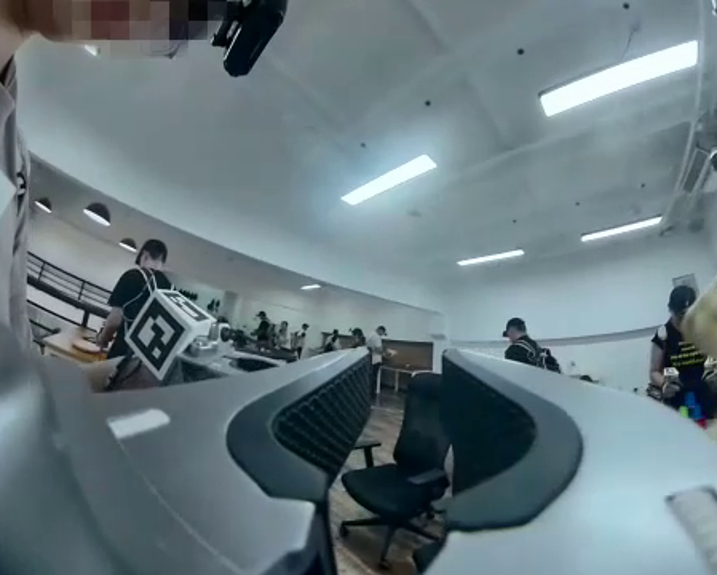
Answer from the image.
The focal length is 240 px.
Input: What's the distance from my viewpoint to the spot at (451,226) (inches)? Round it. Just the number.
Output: 149
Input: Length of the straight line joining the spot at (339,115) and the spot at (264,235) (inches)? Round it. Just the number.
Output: 68
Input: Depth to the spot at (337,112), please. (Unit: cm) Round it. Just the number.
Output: 225
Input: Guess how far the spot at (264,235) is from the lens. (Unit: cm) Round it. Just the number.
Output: 304
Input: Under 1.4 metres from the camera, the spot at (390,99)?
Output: no
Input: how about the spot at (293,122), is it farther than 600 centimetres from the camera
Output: no
